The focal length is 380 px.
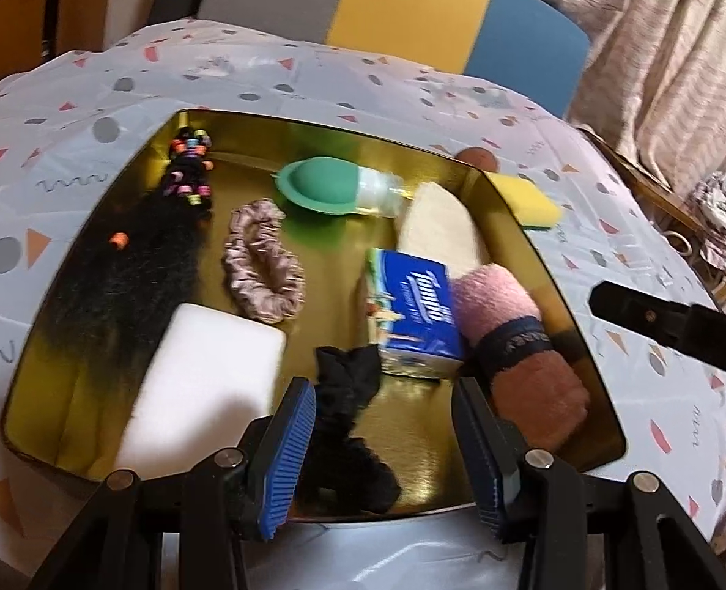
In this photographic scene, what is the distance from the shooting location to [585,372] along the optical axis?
0.619ft

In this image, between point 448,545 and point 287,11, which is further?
point 287,11

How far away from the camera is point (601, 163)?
0.687 meters

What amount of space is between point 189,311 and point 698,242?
2047 mm

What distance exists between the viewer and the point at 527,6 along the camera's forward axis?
775 mm

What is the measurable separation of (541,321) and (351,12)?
0.943m

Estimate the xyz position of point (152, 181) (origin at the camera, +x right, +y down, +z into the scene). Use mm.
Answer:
(-151, -79, 230)

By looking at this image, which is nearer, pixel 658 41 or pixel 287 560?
pixel 287 560

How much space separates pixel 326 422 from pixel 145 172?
0.200 metres

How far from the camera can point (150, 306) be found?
0.530ft

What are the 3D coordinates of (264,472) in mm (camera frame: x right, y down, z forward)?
(-22, 39, 75)

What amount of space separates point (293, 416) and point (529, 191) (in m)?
0.404

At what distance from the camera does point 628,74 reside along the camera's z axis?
86.1 cm

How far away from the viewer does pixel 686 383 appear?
0.314 m

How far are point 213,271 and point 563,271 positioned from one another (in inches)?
13.59

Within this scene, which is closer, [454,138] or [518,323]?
[518,323]

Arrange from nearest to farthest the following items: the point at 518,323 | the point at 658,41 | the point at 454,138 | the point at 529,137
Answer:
the point at 518,323, the point at 454,138, the point at 529,137, the point at 658,41

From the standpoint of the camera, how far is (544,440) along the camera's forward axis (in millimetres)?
169

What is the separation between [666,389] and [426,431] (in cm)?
30.2

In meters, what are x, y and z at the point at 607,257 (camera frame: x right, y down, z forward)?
(0.343, -0.051, 0.448)

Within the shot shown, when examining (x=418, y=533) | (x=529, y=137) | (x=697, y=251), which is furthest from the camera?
(x=697, y=251)

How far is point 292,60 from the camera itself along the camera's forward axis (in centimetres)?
53.0

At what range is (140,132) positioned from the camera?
0.295 m
